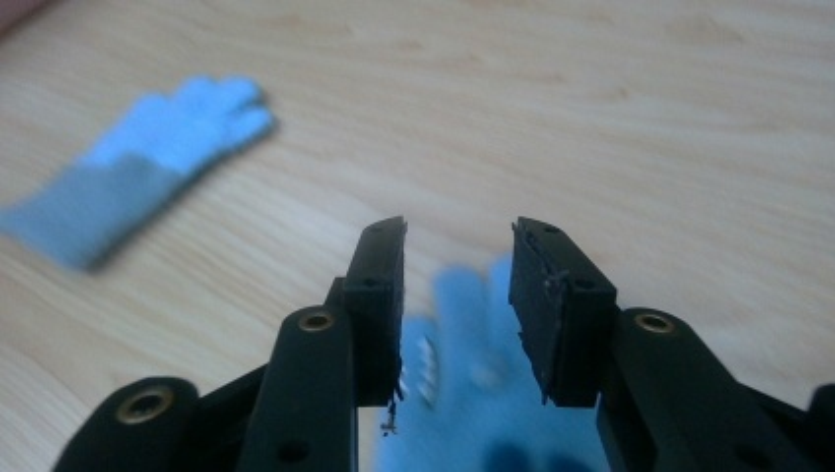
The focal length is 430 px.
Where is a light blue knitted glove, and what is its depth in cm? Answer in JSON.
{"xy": [182, 130], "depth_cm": 21.6}
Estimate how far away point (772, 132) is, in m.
0.19
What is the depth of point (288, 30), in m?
0.28
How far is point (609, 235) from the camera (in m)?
0.18
